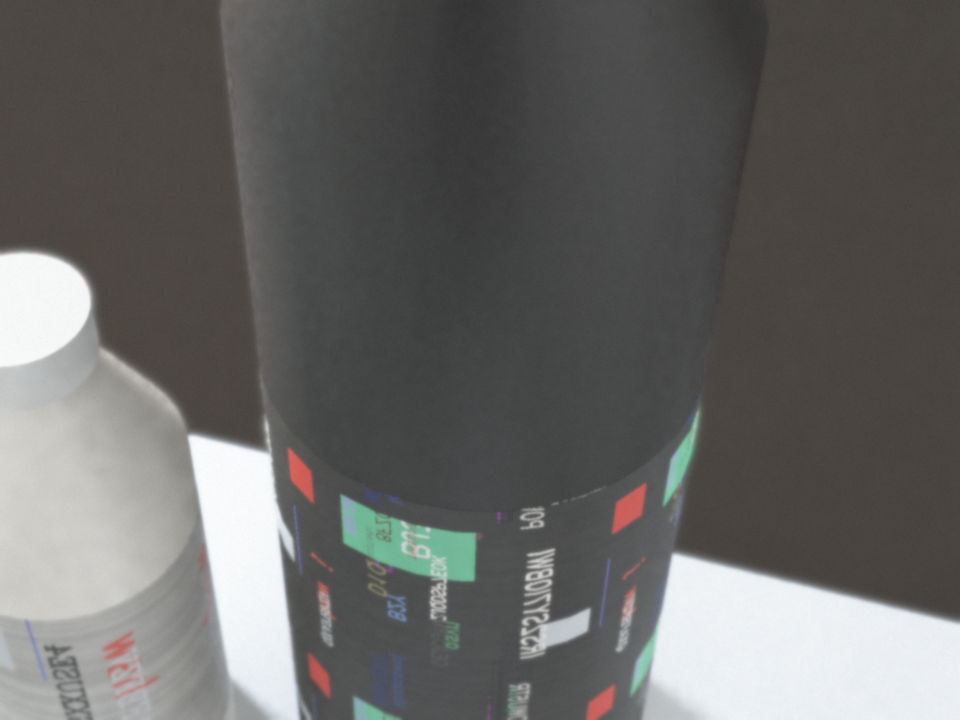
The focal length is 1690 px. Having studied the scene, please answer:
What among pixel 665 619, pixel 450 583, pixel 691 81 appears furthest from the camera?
pixel 665 619

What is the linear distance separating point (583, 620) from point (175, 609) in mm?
96

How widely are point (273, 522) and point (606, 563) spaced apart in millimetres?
184

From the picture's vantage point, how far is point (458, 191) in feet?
0.800

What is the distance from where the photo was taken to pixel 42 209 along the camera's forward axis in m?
1.012

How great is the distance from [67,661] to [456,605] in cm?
9.7

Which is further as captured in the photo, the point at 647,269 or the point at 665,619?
the point at 665,619

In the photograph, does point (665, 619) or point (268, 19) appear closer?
point (268, 19)

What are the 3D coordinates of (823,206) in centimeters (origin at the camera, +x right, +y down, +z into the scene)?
(17.1, -7.6, 84.1)

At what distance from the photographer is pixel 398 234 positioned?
0.831 ft

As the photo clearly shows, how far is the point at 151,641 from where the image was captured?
0.374 m

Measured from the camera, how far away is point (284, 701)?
45.0 centimetres

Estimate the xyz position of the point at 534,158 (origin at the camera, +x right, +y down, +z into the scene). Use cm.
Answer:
(0.8, -2.9, 24.2)

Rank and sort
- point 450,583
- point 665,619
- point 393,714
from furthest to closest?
point 665,619 > point 393,714 > point 450,583

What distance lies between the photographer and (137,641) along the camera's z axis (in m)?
0.371

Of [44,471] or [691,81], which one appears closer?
[691,81]

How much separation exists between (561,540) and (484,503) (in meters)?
0.020

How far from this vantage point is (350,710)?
37.1 centimetres

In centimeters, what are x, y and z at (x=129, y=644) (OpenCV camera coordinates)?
(-7.7, 6.2, 36.9)

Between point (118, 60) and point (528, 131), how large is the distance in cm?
70.6

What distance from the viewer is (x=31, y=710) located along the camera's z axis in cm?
38.5

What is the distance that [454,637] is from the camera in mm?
332

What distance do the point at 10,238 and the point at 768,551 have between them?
507 millimetres
